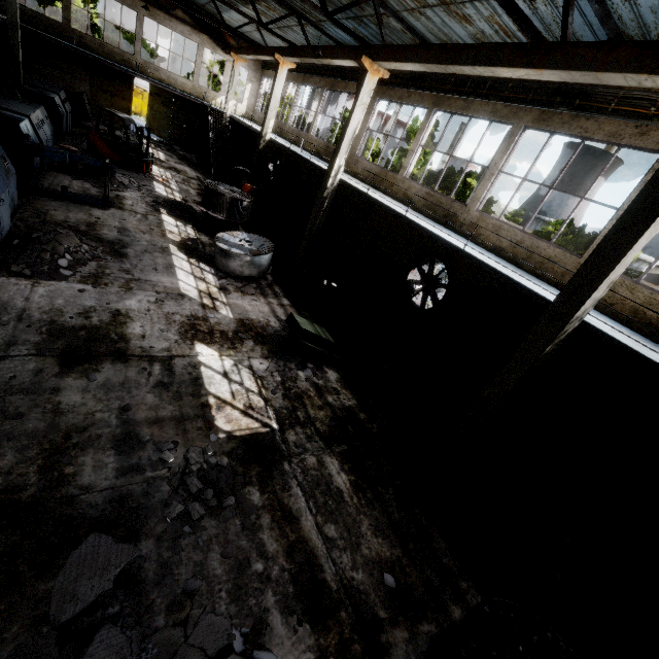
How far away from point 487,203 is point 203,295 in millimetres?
26355

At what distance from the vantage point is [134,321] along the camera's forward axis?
7.66 metres

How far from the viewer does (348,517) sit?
558 cm

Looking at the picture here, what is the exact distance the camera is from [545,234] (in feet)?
75.4

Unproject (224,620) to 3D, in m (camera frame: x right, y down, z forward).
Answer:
(-1.23, 3.43, 3.89)

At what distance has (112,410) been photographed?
559cm

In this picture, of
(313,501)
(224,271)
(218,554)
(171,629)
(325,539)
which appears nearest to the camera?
(171,629)

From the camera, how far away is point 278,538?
16.0 feet

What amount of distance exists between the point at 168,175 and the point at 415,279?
15.9m

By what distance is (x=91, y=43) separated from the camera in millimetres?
23047

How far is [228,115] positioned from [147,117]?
823 cm

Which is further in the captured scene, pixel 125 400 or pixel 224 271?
pixel 224 271

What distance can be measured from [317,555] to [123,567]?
2529mm

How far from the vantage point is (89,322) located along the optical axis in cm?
709

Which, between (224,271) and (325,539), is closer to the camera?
(325,539)

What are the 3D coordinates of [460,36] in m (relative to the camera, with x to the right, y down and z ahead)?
(4.39, -9.79, 11.01)

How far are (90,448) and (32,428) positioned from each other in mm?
858

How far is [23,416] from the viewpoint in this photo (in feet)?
16.2

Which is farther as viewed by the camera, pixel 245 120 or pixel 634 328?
pixel 245 120

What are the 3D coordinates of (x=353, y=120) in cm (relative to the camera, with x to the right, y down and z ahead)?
(88, -762, 1204)

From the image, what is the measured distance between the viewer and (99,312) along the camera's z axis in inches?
294

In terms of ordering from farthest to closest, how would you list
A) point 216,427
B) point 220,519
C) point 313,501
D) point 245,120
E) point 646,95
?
point 245,120 > point 646,95 > point 216,427 > point 313,501 > point 220,519

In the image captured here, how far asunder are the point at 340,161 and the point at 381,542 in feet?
40.6
